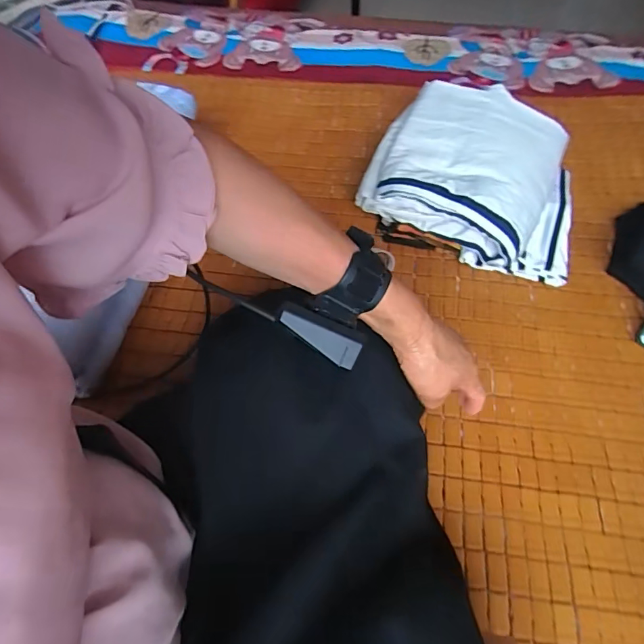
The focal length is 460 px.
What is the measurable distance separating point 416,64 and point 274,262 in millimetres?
809

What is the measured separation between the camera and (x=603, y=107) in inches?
33.46

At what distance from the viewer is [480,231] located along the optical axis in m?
0.61

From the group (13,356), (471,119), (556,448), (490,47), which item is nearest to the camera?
(13,356)

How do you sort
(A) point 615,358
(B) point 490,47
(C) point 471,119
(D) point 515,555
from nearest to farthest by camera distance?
(D) point 515,555, (A) point 615,358, (C) point 471,119, (B) point 490,47

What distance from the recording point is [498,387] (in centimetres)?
57.1

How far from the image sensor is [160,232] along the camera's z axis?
0.936 feet

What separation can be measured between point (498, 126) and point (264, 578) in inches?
25.44

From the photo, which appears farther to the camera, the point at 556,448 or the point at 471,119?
the point at 471,119

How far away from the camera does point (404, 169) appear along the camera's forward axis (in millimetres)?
626

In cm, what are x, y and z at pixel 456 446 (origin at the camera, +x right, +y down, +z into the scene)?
(15.3, 14.2, 53.0)

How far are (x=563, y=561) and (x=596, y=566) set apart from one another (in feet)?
0.11

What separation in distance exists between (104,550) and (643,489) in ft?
1.75

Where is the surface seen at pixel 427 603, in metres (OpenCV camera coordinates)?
(0.070, 0.186, 0.308)

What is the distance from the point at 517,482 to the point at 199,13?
1.18m

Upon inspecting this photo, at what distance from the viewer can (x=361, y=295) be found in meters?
0.34

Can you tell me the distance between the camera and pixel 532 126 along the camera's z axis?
68.0 centimetres

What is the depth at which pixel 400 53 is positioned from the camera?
3.128 feet

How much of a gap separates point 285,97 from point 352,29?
26.4cm

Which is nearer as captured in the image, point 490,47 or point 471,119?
point 471,119

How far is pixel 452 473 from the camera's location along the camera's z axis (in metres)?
0.51

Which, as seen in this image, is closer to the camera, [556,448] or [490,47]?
[556,448]

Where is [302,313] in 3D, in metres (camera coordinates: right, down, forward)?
(-0.015, -0.006, 0.345)
